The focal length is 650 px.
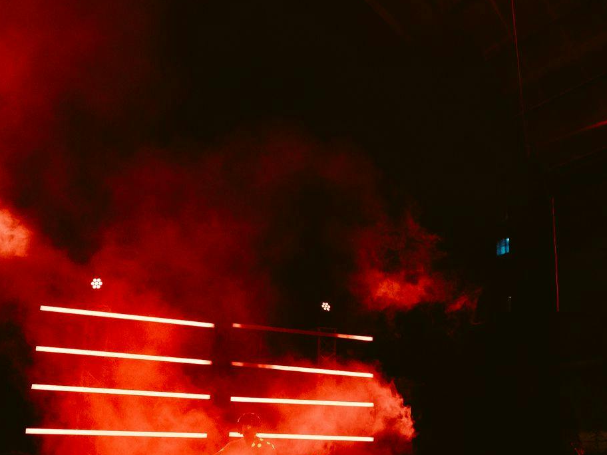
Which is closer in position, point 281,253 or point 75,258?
point 75,258

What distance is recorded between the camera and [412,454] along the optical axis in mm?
12707

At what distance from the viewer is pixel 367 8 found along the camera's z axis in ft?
40.5

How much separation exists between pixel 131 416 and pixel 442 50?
8.87m

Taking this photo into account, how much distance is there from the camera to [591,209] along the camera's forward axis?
12.1 meters

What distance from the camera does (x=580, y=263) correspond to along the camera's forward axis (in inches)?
470

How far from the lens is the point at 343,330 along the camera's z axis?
1409cm

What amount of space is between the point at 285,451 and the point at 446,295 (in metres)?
4.74

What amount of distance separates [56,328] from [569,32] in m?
10.0

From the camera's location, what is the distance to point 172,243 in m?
13.2

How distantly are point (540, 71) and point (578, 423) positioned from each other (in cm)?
646

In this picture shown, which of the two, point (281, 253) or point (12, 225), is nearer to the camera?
point (12, 225)

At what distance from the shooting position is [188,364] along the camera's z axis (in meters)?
12.2

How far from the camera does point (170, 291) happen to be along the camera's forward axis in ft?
42.9

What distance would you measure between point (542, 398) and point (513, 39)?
6.75 m

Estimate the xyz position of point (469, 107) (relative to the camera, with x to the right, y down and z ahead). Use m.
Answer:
(3.36, -2.43, 12.94)

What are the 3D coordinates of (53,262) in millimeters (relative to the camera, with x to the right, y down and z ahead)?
(-4287, 633, 11949)

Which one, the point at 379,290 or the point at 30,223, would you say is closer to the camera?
the point at 30,223

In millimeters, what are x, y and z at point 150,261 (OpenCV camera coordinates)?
(-2877, 675, 12863)

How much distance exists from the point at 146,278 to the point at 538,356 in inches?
298

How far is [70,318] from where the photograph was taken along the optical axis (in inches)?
422
